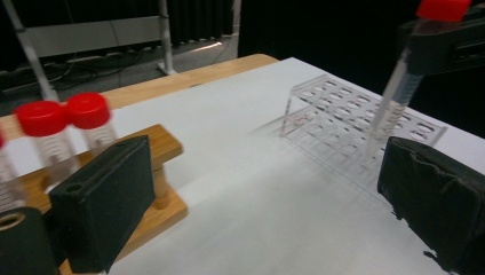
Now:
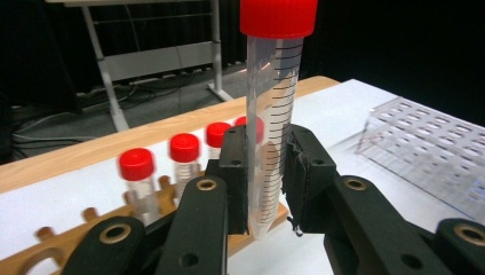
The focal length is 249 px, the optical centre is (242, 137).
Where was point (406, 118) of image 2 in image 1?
[328, 97]
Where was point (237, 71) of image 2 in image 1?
[190, 50]
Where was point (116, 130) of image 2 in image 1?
hidden
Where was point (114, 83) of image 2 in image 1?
[44, 60]
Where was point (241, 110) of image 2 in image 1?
[166, 90]
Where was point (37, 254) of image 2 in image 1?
out of view
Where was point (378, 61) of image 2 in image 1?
[325, 41]
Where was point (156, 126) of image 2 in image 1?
hidden
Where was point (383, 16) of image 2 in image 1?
out of view
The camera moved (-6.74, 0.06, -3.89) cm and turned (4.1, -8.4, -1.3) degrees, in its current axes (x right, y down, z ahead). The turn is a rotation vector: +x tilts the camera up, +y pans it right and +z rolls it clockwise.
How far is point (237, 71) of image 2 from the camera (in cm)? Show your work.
In image 1: (190, 50)
Lens distortion: small
Corrected for the turn = (190, 50) rotated by (-4.1, 8.4, 1.3) degrees = (230, 70)
Shift in x = 230 - 237 = -7 px, too small to triangulate
Depth ≈ 235.6 cm
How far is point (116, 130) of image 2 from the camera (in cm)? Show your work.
In image 1: hidden, so can't triangulate
Depth ≈ 151.8 cm
